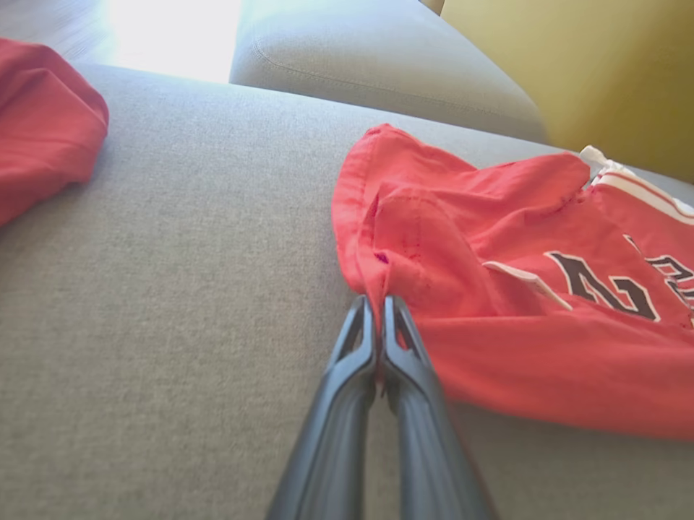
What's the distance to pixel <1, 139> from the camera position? Its depth is about 167 millimeters.
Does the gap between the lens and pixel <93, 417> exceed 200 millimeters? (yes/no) no
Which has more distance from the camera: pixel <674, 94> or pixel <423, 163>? Pixel <674, 94> is further.
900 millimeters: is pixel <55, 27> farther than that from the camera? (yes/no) yes
